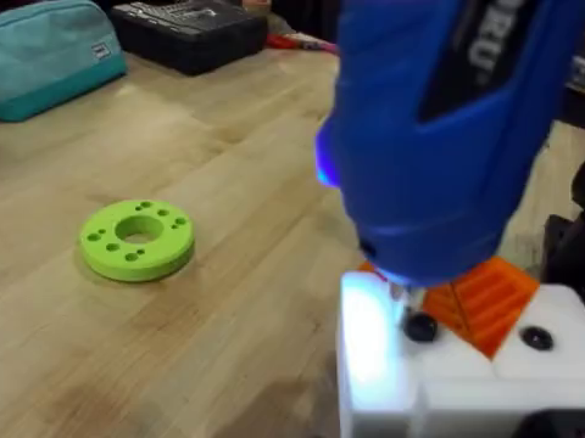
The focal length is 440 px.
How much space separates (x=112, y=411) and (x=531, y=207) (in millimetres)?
516

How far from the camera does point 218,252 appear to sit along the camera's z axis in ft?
1.319

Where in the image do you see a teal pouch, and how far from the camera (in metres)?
(26,55), 0.521 metres

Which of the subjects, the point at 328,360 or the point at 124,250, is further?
the point at 124,250

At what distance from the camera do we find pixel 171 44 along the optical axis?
684 millimetres

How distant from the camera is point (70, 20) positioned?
0.577m

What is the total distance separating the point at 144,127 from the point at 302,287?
1.015 feet

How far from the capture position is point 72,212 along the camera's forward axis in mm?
416

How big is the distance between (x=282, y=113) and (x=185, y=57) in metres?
0.174

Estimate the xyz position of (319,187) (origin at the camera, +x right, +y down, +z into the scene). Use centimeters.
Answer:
(3.2, -3.6, 51.1)

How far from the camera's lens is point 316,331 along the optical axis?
13.64 inches

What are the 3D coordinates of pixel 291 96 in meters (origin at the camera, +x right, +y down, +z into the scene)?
(0.000, -0.194, 0.706)

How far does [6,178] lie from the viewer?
1.449 ft

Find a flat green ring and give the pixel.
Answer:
(135, 239)

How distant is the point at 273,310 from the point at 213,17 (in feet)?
1.924

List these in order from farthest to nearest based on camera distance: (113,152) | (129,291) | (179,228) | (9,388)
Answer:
(113,152), (179,228), (129,291), (9,388)

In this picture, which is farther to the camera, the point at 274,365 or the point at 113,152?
the point at 113,152

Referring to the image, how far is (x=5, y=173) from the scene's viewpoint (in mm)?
446

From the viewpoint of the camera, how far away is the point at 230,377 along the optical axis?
305 millimetres

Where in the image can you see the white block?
[471, 364]
